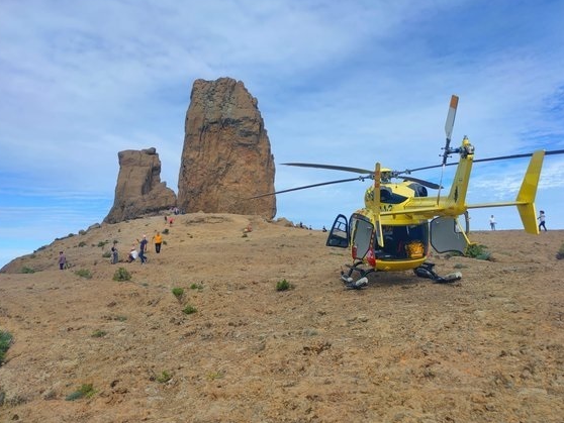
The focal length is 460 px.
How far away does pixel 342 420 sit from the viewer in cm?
604

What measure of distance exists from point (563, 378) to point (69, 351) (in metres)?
10.9

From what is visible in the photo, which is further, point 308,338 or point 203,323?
point 203,323

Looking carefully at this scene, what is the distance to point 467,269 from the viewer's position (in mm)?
16821

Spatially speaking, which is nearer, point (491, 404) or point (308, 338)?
point (491, 404)

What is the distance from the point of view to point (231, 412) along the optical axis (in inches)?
267

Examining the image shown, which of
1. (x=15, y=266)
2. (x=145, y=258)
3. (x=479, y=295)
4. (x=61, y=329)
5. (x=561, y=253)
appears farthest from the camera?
(x=15, y=266)

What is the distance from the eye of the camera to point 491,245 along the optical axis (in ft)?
86.8

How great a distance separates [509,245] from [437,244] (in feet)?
49.6

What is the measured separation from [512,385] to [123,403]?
6192 millimetres

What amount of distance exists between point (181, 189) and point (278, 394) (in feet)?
145

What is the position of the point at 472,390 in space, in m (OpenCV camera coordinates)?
(2.67, 2.51, 6.49)

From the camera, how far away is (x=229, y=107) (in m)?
47.1

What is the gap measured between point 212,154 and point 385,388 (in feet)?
136

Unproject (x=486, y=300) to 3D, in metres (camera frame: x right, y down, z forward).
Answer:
(4.87, 2.11, 10.93)

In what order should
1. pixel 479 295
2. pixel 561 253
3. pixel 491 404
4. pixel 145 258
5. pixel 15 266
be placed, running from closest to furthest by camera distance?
pixel 491 404, pixel 479 295, pixel 561 253, pixel 145 258, pixel 15 266

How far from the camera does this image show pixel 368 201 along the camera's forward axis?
47.5ft

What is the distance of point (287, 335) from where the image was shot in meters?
10.1

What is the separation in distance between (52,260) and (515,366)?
116 feet

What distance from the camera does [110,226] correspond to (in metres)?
43.8

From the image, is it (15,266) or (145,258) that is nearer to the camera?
(145,258)

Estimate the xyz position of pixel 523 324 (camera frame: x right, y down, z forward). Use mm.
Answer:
(4637, 2177, 8836)

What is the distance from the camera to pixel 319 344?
29.7 ft
